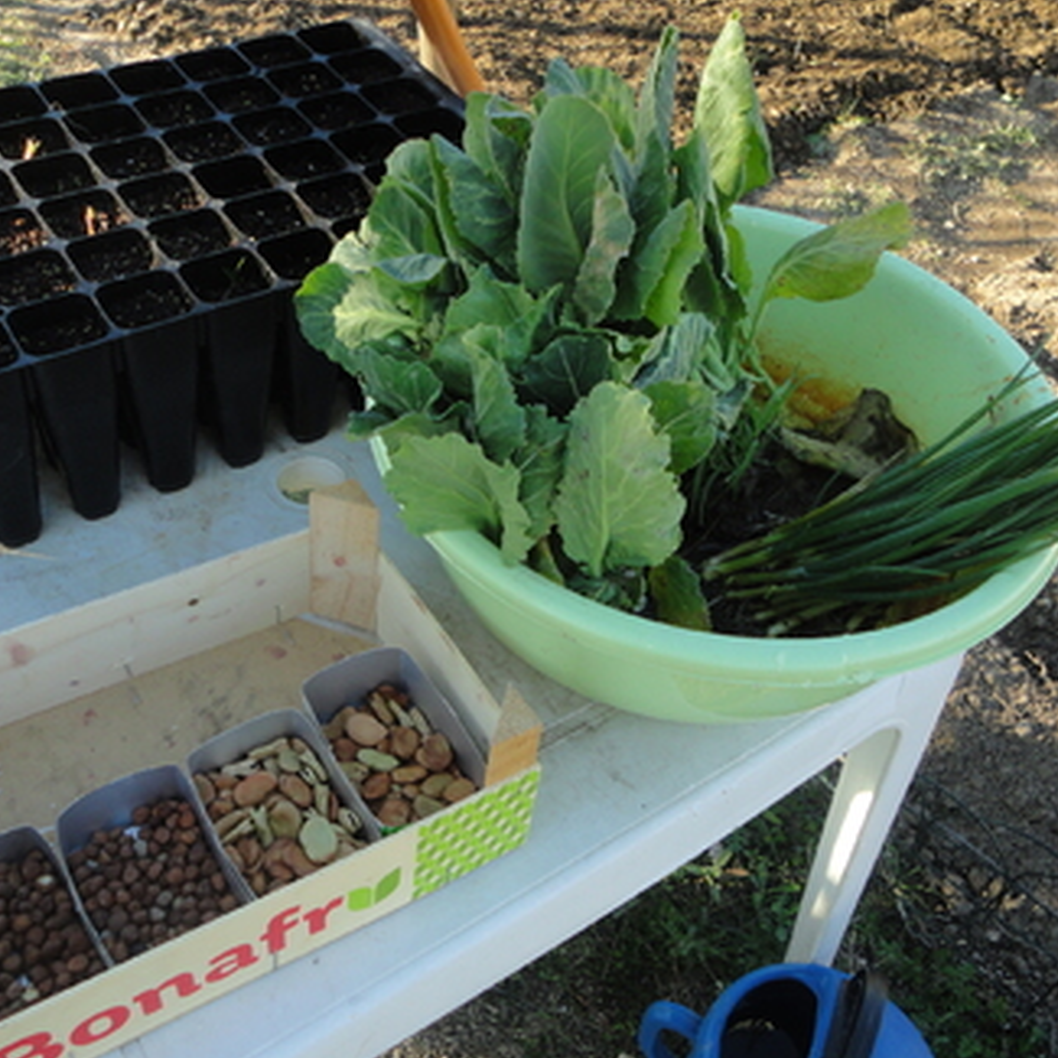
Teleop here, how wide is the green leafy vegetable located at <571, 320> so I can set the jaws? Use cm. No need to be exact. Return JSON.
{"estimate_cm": 30}
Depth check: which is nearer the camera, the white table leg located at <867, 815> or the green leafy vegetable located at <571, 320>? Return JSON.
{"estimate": "green leafy vegetable"}
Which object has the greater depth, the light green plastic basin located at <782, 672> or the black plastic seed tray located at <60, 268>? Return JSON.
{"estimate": "black plastic seed tray"}
